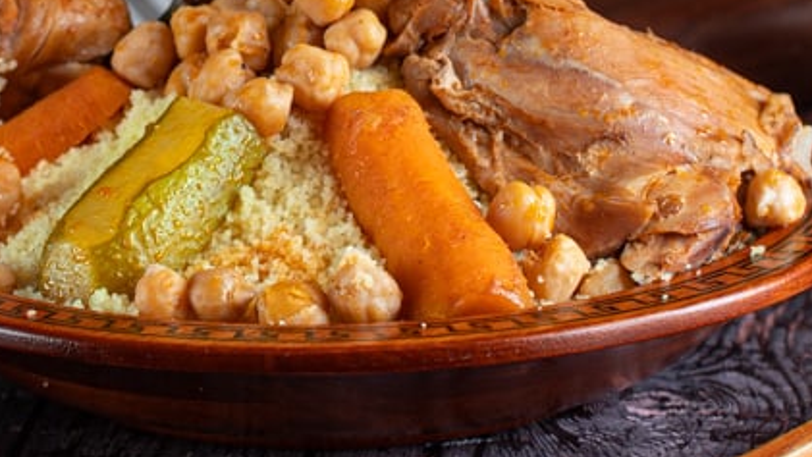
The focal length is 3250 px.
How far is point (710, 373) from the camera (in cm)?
92.8
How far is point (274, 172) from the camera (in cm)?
88.7
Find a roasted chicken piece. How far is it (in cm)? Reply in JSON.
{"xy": [589, 108], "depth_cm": 88.7}
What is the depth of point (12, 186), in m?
0.900
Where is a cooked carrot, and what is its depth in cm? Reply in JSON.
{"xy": [419, 211], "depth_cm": 85.9}
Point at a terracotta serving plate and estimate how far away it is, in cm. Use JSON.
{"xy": [296, 359], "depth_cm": 81.9}
